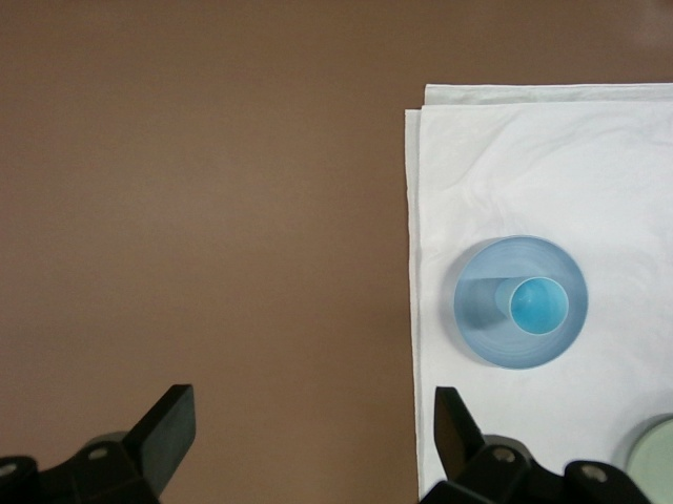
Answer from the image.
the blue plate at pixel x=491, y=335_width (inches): 7.5
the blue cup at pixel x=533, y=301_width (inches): 3.8
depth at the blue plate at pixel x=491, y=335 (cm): 60.5
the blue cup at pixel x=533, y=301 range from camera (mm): 565
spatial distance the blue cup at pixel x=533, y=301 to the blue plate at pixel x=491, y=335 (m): 0.081
